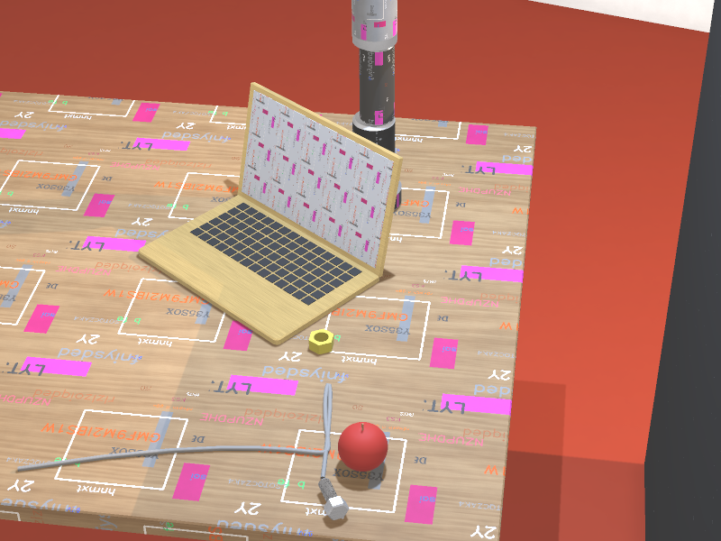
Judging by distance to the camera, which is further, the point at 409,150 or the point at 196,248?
the point at 409,150

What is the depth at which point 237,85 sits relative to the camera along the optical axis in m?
4.20

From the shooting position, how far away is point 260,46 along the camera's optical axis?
14.383 ft

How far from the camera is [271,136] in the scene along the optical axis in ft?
7.33

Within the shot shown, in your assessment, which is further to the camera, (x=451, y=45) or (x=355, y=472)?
(x=451, y=45)

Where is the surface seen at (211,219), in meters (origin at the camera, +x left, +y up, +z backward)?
(0.233, 0.079, -2.268)

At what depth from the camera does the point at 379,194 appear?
2103mm

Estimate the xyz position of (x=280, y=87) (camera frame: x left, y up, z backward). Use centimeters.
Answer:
(23.0, 52.6, -418.4)

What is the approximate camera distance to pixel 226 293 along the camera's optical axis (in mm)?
2118

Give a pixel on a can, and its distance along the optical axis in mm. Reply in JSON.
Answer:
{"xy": [377, 87], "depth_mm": 2162}

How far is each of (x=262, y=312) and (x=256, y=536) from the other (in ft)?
1.34

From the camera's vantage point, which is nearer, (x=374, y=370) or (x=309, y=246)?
(x=374, y=370)

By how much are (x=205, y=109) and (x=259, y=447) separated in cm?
87.0

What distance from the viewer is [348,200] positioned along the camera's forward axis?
2.15 meters

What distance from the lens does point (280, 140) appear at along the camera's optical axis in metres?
2.22

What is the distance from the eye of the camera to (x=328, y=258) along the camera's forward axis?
218.2 cm

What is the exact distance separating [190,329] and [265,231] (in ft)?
0.79

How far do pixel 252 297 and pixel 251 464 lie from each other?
332 mm
